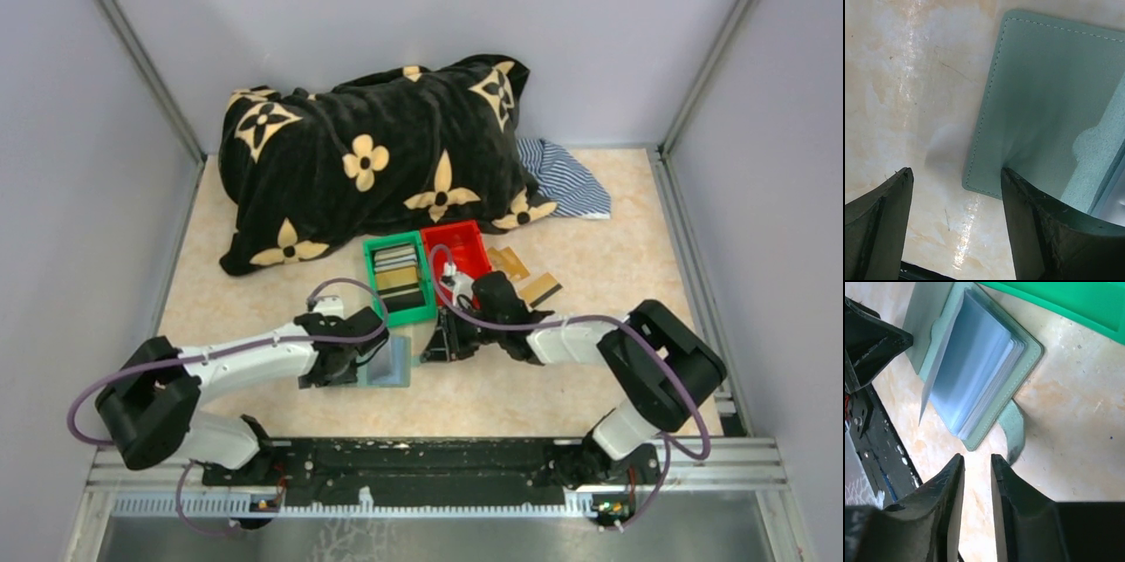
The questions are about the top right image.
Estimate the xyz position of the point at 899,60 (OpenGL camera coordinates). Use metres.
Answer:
(-0.048, 0.044, -0.135)

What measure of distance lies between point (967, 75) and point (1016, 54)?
0.090 ft

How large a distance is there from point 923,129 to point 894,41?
0.052m

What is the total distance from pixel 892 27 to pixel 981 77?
0.179 ft

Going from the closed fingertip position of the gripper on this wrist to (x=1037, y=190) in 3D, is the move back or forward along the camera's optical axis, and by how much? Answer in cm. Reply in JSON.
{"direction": "back", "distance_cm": 3.9}

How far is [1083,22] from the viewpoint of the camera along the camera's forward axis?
0.118 metres

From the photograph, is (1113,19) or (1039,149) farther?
(1039,149)

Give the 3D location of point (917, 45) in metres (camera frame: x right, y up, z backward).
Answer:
(-0.036, 0.050, -0.131)

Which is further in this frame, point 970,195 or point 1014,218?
point 970,195

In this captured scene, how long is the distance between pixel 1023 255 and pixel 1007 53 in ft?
0.303

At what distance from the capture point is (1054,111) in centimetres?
13.6

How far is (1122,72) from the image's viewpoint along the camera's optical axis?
12.4 cm

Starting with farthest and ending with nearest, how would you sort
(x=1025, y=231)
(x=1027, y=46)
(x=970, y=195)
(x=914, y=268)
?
(x=914, y=268), (x=970, y=195), (x=1027, y=46), (x=1025, y=231)

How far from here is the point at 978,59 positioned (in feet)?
0.425

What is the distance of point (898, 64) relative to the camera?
13.6 cm

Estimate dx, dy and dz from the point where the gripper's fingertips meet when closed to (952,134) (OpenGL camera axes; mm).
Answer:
(-2, 23, -1)

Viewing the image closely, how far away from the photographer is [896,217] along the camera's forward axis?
0.338ft

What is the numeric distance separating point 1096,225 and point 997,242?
12.1 centimetres

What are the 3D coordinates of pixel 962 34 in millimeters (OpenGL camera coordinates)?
(-12, 53, -126)

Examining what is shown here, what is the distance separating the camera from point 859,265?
2.50 inches

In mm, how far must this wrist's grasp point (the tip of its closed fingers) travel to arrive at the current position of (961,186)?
19

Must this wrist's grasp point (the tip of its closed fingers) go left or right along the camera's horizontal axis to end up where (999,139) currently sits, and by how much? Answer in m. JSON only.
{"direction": "right", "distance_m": 0.025}

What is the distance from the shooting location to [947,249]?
19.0cm

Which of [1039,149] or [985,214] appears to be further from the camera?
[985,214]

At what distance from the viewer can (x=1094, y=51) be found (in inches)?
4.81

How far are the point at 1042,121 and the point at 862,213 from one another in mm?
99

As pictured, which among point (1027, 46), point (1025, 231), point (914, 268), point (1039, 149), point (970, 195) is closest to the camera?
point (1025, 231)
